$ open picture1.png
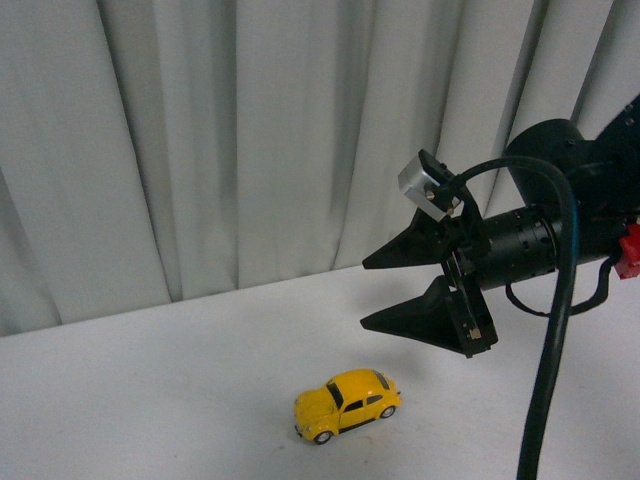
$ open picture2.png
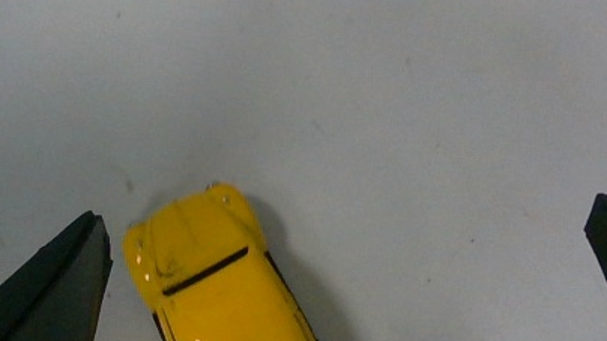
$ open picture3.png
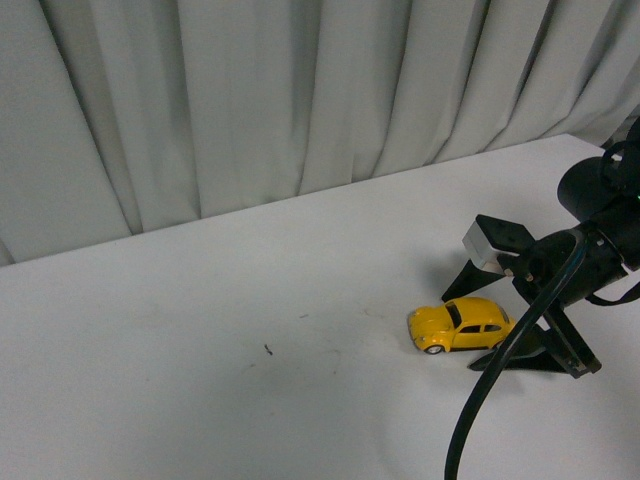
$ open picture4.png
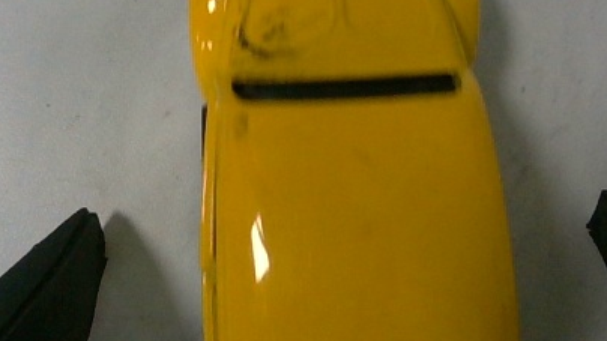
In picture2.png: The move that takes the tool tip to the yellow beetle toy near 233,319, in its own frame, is 2.0 centimetres to the left, 7.8 centimetres down and 4.1 centimetres forward.
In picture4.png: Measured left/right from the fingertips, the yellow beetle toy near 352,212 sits 0.2 centimetres to the right.
